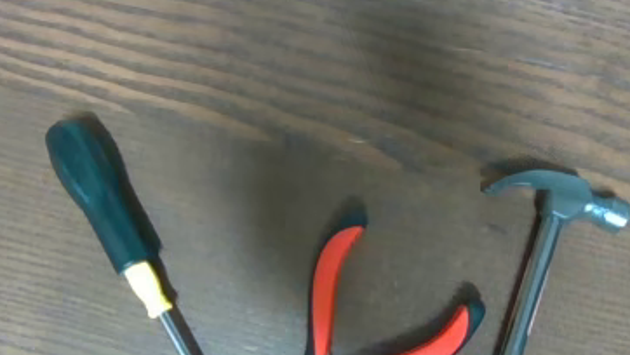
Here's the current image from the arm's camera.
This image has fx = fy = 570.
Give me the range from the camera to the spot at pixel 409,223. Reply in plain English.
The image puts the spot at pixel 409,223 at a depth of 26.8 cm.
From the camera, how far is the spot at pixel 597,347? Reply in plain English.
Seen from the camera, the spot at pixel 597,347 lies at a depth of 25.2 cm.
From where this photo was taken, how far away is the spot at pixel 67,82? Reply in plain English.
The camera depth at the spot at pixel 67,82 is 28.9 cm.
